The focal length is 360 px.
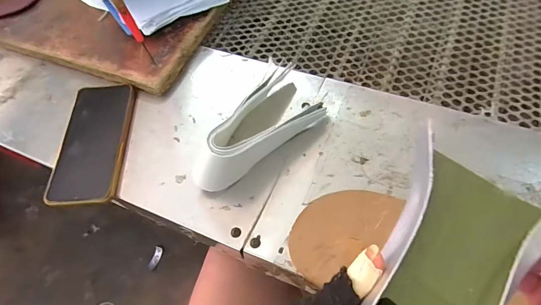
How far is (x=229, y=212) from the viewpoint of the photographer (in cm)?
36.9

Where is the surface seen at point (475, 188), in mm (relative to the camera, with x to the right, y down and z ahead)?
(105, 19, 183)

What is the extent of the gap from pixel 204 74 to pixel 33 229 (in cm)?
102.3

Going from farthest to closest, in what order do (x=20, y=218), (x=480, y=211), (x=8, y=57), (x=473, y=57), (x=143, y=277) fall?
1. (x=20, y=218)
2. (x=143, y=277)
3. (x=8, y=57)
4. (x=473, y=57)
5. (x=480, y=211)

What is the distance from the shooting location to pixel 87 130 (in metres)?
0.44

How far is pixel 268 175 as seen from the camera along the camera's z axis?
1.251ft

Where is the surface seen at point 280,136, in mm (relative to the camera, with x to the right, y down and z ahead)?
(11, -18, 390)

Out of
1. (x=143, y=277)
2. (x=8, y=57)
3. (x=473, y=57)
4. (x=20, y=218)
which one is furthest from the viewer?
(x=20, y=218)

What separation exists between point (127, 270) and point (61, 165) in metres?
0.77

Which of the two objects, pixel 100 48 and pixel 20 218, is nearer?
pixel 100 48

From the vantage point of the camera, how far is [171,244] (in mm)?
1092

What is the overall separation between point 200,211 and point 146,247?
0.82 metres

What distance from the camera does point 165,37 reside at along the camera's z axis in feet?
1.58

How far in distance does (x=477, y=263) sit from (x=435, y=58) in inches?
14.73

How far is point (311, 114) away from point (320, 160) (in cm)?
5.2

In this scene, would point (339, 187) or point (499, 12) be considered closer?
point (339, 187)

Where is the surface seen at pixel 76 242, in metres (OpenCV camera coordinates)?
(-0.613, 0.283, 1.120)

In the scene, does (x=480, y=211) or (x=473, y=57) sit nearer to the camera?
(x=480, y=211)

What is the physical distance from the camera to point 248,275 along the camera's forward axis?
47.2 centimetres

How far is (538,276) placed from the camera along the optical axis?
0.21 meters

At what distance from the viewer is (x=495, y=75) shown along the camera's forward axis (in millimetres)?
449

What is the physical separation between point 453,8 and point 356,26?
14.5 cm

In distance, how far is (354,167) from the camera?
0.38 meters
